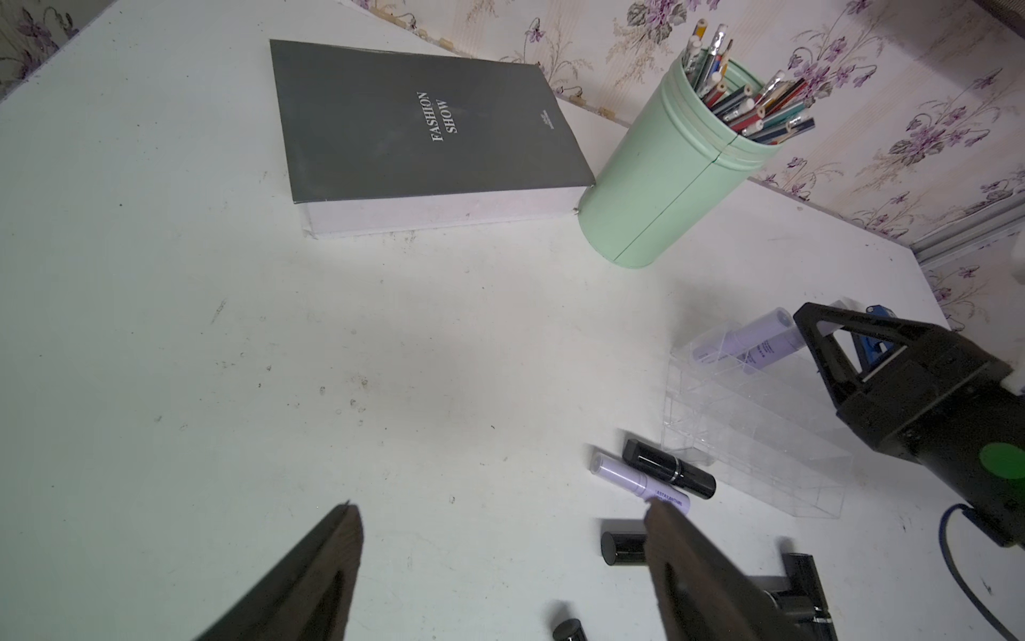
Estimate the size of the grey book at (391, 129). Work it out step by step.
True size ≈ 26.8 cm
Opposite edges: (284, 139), (562, 115)
Size in pixels = √((562 − 284)² + (139 − 115)²) = 279 px
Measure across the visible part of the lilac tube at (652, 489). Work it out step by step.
True size ≈ 8.4 cm
Opposite edges: (592, 459), (688, 508)
Size in pixels = √((688 − 592)² + (508 − 459)²) = 108 px
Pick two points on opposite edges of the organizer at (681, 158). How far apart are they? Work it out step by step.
True size ≈ 15.1 cm
Opposite edges: (598, 250), (716, 117)
Size in pixels = √((716 − 598)² + (250 − 117)²) = 178 px
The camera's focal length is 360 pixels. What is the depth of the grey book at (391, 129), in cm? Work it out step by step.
Distance from the camera = focal length × true size / size in pixels = 360 × 26.8 / 279 = 34.6 cm
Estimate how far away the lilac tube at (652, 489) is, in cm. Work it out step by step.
Distance from the camera = focal length × true size / size in pixels = 360 × 8.4 / 108 = 28.0 cm
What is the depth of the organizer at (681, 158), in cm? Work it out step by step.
Distance from the camera = focal length × true size / size in pixels = 360 × 15.1 / 178 = 30.5 cm
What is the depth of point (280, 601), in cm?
6.3
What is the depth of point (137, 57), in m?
0.308
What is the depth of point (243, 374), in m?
0.239
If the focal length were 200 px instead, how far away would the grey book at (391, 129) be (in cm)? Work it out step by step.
Distance from the camera = focal length × true size / size in pixels = 200 × 26.8 / 279 = 19.2 cm
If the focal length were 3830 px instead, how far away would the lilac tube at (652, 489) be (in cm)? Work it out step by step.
Distance from the camera = focal length × true size / size in pixels = 3830 × 8.4 / 108 = 297.9 cm
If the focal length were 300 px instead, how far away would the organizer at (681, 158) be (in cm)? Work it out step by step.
Distance from the camera = focal length × true size / size in pixels = 300 × 15.1 / 178 = 25.4 cm
